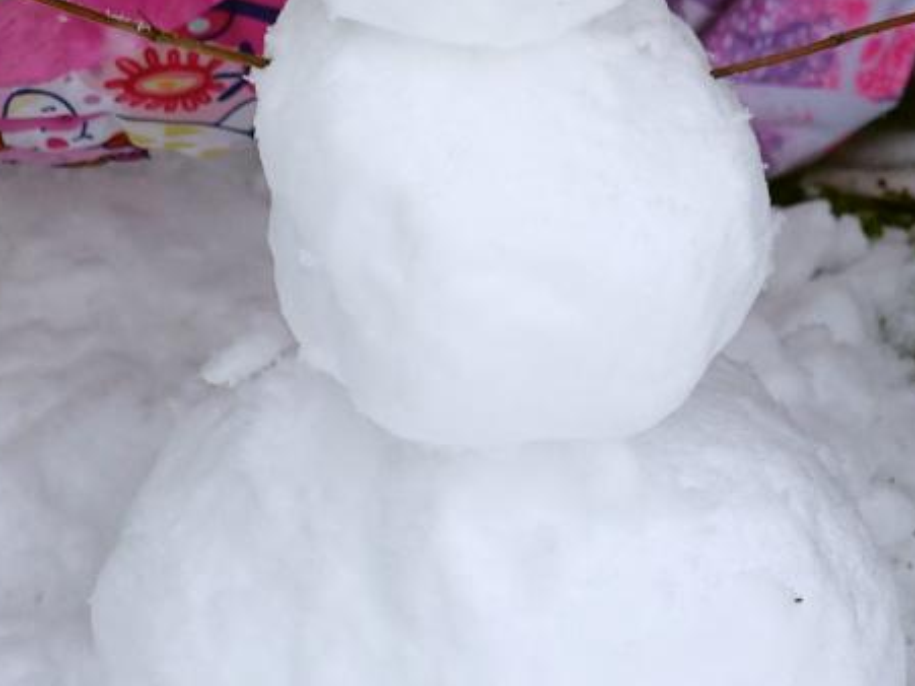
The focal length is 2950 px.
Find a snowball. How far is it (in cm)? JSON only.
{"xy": [510, 220], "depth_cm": 83.0}
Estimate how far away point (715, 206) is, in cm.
85.0
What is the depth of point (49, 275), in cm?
117.2
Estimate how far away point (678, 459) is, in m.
0.927
